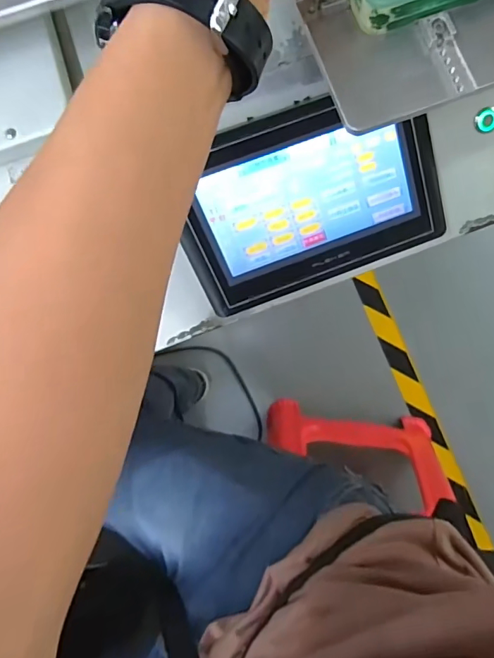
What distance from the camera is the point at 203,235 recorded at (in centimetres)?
33.3

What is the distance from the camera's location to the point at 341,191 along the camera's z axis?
0.321 m

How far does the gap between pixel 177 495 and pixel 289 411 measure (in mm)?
489

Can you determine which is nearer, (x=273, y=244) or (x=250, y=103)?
(x=250, y=103)

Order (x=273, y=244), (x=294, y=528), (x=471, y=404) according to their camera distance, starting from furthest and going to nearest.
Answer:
(x=471, y=404)
(x=294, y=528)
(x=273, y=244)

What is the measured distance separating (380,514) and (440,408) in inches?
33.92

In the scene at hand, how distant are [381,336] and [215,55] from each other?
0.978 metres

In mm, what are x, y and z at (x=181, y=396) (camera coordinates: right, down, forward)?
(-118, 114, 969)

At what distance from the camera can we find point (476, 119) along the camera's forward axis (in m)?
0.295

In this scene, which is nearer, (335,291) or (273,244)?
(273,244)

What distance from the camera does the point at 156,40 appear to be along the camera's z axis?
0.129 m

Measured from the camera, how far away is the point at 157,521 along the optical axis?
1.854ft

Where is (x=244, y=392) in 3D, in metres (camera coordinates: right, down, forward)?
(0.004, 0.128, 1.111)

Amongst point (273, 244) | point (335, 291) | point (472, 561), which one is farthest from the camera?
point (335, 291)

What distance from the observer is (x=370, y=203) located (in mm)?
329

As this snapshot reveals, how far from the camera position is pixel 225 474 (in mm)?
556

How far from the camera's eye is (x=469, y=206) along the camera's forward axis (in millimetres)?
343

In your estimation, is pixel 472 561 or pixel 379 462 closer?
pixel 472 561

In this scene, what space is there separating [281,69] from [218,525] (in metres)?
0.453

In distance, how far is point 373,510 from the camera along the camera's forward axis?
50.9cm

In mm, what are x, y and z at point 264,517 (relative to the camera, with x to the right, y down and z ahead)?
(25, 179, 525)

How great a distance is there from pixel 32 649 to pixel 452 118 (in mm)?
349

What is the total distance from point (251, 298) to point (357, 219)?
108 mm
